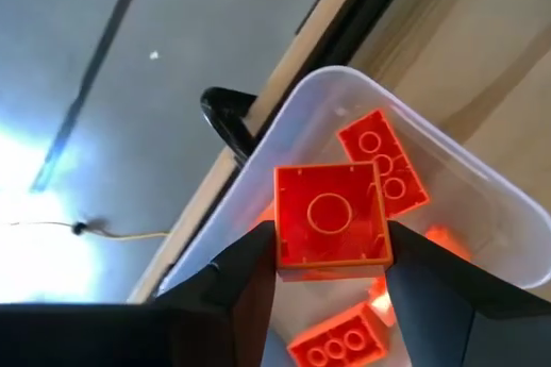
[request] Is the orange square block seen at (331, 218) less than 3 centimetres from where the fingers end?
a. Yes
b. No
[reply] a
